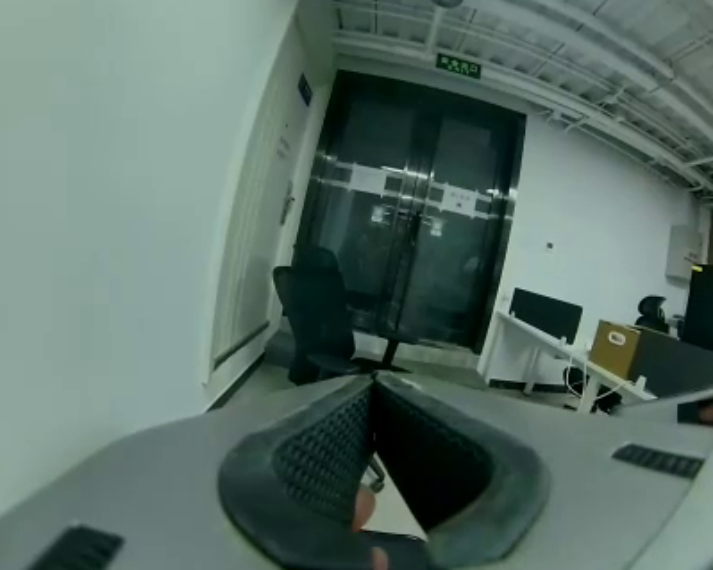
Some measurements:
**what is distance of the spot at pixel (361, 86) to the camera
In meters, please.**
approx. 2.137 m

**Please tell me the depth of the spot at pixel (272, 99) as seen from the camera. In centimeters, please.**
approx. 121.0 cm

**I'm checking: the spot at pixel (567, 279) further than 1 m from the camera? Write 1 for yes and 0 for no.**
1

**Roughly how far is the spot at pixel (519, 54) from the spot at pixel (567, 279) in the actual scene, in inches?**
approx. 84.3 in

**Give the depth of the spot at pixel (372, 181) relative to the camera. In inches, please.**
approx. 91.5 in

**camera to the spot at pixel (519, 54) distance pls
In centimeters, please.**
approx. 152.3 cm

